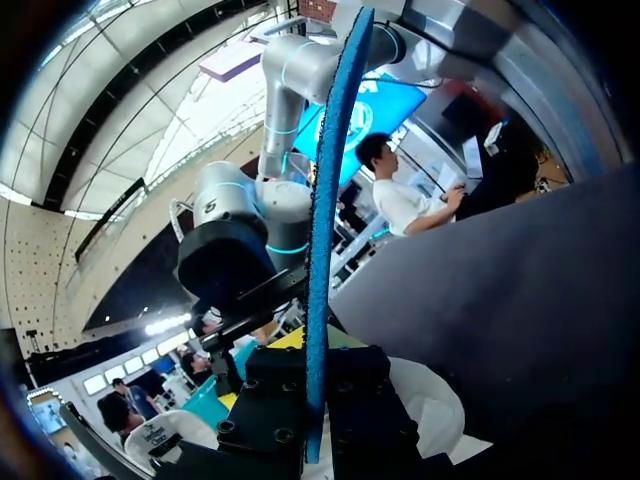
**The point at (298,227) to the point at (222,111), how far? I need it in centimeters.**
599.9 cm

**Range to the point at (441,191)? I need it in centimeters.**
167.0 cm

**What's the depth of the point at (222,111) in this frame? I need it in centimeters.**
444.1 cm

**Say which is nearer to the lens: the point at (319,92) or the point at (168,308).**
the point at (319,92)

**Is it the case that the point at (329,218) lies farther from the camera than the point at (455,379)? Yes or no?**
no

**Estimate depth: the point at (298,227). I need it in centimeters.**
33.0 cm

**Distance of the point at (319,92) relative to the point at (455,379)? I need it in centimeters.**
45.5 cm

